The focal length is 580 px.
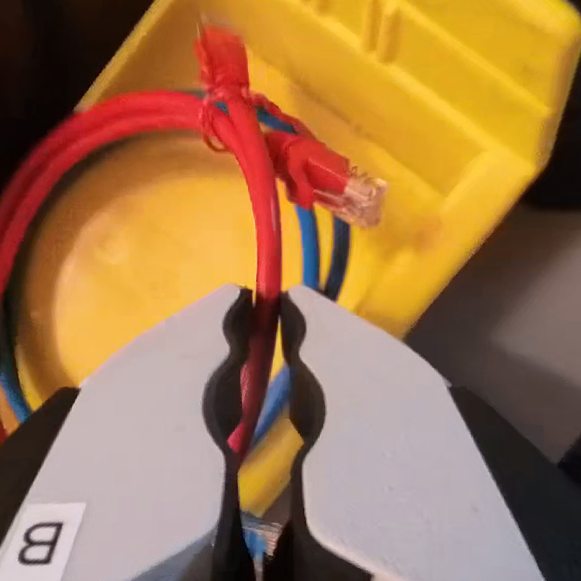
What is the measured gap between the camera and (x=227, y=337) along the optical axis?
0.107 m

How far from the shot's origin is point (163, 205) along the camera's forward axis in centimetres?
22.6

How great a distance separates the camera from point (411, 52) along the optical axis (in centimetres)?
15.9

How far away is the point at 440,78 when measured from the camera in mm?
160
